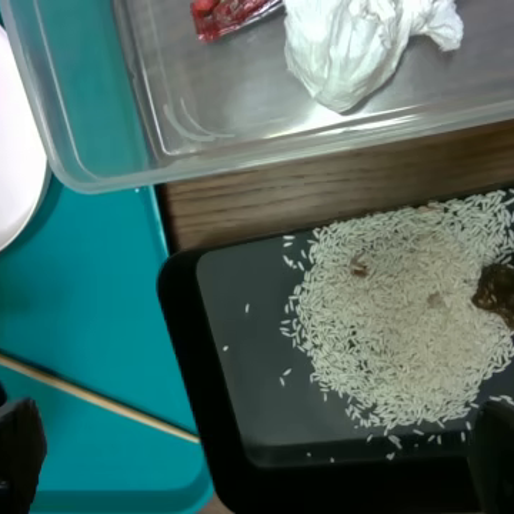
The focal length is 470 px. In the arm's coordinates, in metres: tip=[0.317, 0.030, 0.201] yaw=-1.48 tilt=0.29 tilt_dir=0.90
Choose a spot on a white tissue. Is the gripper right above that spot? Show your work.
White tissue: pixel (349, 34)
Going straight down, the gripper lands at: (325, 238)
Gap right in the image: about 0.011 m
Gap up in the image: about 0.106 m
Image right, in the arm's axes = (cos(yaw), sin(yaw)) = (cos(-1.48), sin(-1.48)) = (0.091, -0.996)
Image up, in the arm's axes = (-sin(yaw), cos(yaw)) = (0.996, 0.091)
Move = gap right * image right + gap up * image up = 0.011 * (0.091, -0.996) + 0.106 * (0.996, 0.091) = (0.107, -0.001) m
Target = tip + move = (0.317, 0.030) + (0.107, -0.001) = (0.424, 0.029) m
Distance to move = sqrt(0.107^2 + (-0.001)^2) = 0.107 m
Lined up (within 0.02 m)? 0.107 >= 0.02, so no
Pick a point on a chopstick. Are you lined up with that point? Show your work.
Chopstick: pixel (82, 393)
Going straight down, the gripper lands at: (325, 238)
Gap right in the image: about -0.183 m
Gap up in the image: about -0.133 m
Image right, in the arm's axes = (cos(yaw), sin(yaw)) = (cos(-1.48), sin(-1.48)) = (0.091, -0.996)
Image up, in the arm's axes = (-sin(yaw), cos(yaw)) = (0.996, 0.091)
Move = gap right * image right + gap up * image up = -0.183 * (0.091, -0.996) + (-0.133) * (0.996, 0.091) = (-0.149, 0.170) m
Target = tip + move = (0.317, 0.030) + (-0.149, 0.170) = (0.168, 0.200) m
Distance to move = sqrt((-0.149)^2 + 0.170^2) = 0.226 m
Lined up (within 0.02 m)? 0.226 >= 0.02, so no
